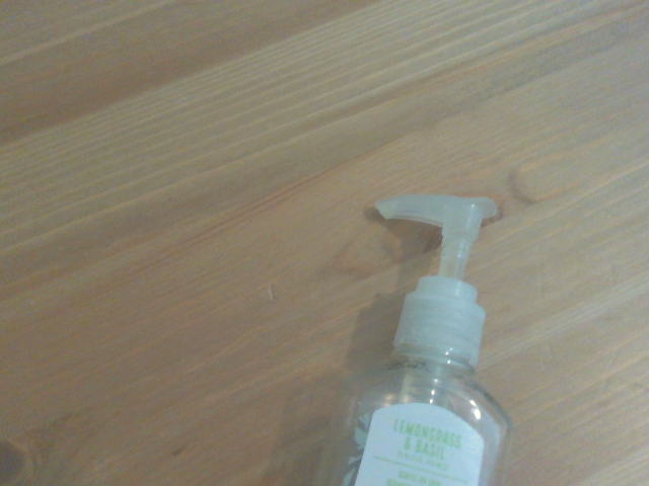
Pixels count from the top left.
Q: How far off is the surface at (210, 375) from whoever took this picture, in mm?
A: 218 millimetres
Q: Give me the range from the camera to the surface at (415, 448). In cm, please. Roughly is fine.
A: 17 centimetres
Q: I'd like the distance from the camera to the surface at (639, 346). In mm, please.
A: 226 millimetres
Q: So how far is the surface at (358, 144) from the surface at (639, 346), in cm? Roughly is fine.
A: 13 centimetres
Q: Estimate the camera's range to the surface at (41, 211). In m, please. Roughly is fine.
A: 0.23 metres
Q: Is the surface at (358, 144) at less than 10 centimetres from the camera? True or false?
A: False
